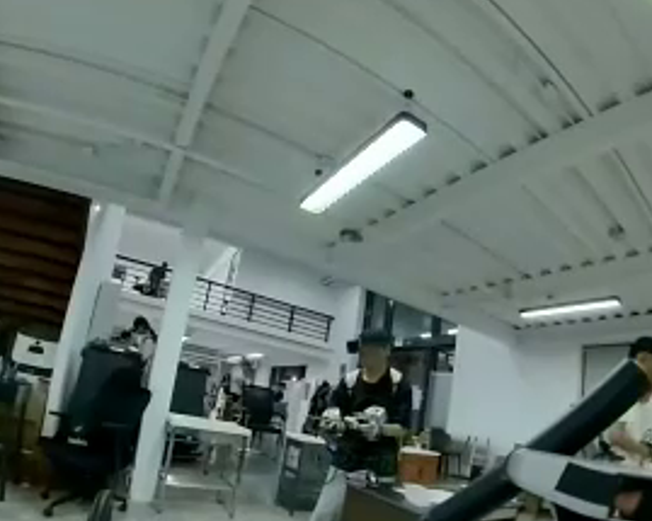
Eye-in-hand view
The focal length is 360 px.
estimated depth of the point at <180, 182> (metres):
3.431
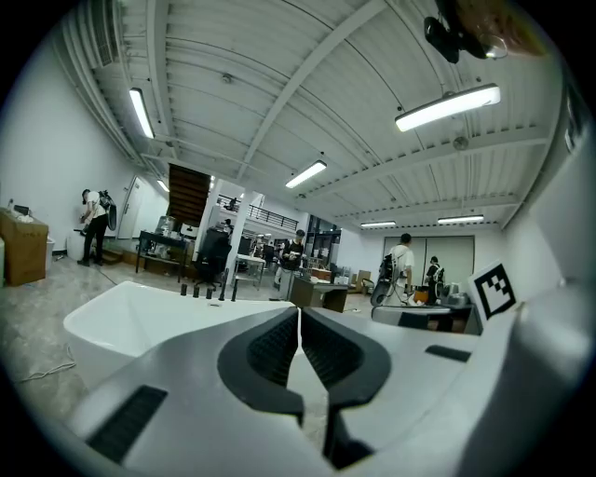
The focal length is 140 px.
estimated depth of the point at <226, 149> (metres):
2.555
